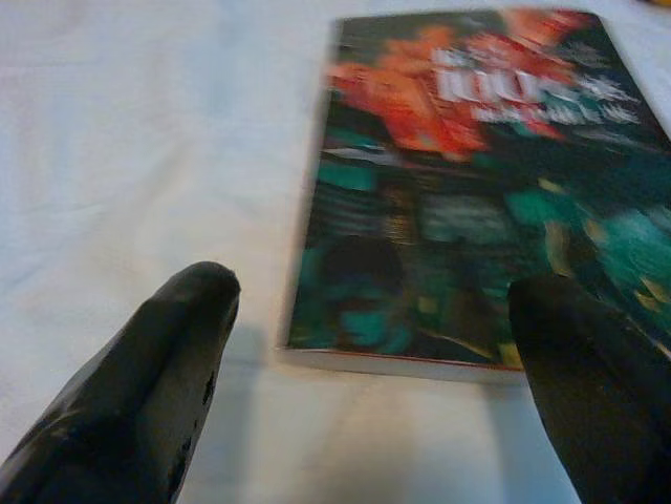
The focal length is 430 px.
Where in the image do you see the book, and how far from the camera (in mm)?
[473, 189], 152 mm

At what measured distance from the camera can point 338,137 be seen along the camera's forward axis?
6.96 inches

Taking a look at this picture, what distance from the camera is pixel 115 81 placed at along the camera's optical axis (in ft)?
0.724

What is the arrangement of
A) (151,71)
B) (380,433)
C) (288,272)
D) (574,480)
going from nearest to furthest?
(574,480) < (380,433) < (288,272) < (151,71)

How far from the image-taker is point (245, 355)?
0.425 ft

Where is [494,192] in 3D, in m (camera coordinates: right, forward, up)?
(0.055, 0.151, 0.022)

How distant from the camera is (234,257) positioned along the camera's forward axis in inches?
5.92

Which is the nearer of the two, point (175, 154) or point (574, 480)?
point (574, 480)

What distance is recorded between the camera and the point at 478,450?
0.372 feet

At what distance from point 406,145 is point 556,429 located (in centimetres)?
11.8

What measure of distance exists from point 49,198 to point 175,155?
0.052 metres

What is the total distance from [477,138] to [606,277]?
0.234 feet

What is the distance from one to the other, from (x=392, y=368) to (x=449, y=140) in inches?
3.75

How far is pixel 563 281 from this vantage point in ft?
0.285

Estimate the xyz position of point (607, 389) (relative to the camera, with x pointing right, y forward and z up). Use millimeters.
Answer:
(41, 64, -21)

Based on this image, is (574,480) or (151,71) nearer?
(574,480)

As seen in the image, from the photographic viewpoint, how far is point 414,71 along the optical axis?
7.82 inches

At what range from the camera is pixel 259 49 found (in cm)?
23.6
